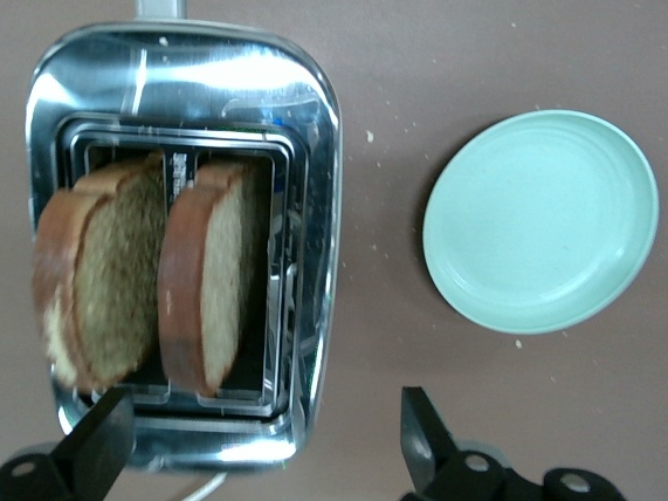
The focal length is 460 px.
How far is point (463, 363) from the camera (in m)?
0.45
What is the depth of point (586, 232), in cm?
40.2
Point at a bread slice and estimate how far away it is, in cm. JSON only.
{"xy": [100, 232], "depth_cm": 19.6}
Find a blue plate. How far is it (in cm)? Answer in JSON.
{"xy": [542, 219], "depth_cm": 40.0}
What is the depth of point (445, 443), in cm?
11.5
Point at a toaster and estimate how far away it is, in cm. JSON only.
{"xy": [174, 86], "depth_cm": 20.3}
